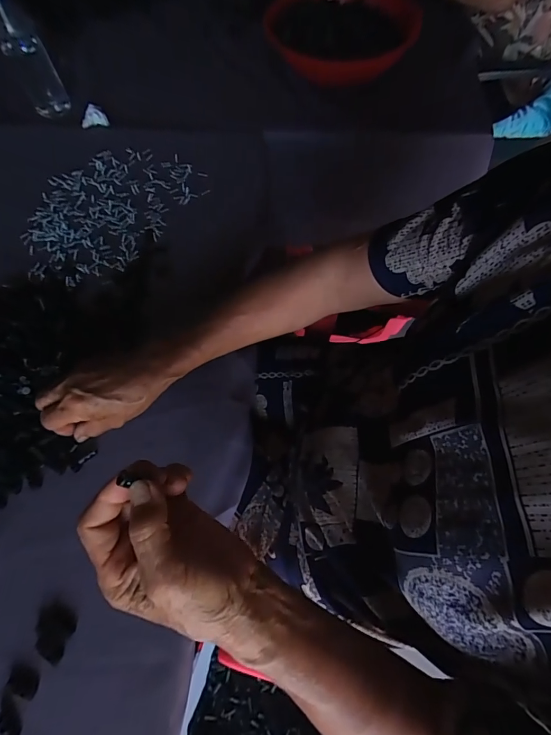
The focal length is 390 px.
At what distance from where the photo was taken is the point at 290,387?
0.548m

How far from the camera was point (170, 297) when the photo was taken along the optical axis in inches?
18.95

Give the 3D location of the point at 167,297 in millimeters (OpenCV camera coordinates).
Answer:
(-133, -88, 481)

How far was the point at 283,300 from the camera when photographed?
38.7 cm

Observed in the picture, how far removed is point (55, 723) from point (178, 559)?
23.7 centimetres

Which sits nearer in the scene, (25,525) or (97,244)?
(25,525)

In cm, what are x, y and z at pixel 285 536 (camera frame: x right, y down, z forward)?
(1.2, 19.1, 45.0)

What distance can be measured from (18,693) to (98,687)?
2.55 inches

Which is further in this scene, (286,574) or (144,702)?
(286,574)

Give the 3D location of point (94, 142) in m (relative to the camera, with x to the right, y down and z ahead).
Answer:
(-0.283, -0.355, 0.601)

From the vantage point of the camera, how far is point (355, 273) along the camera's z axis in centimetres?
36.7

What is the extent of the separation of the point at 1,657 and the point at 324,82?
0.831m

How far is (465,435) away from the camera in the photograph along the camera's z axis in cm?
25.6

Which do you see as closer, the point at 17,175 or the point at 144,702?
the point at 144,702

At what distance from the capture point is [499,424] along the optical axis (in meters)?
0.234

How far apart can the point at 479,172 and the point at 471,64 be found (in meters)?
0.284

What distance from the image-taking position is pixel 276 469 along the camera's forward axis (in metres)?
0.479

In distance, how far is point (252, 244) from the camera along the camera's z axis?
21.61 inches

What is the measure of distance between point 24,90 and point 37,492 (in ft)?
2.277

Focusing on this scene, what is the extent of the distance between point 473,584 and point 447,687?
14.6 centimetres

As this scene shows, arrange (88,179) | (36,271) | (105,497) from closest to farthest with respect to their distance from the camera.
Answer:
(105,497) < (36,271) < (88,179)

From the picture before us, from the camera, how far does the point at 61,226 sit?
0.532 metres

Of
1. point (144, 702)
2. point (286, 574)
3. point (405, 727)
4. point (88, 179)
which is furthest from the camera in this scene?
point (88, 179)
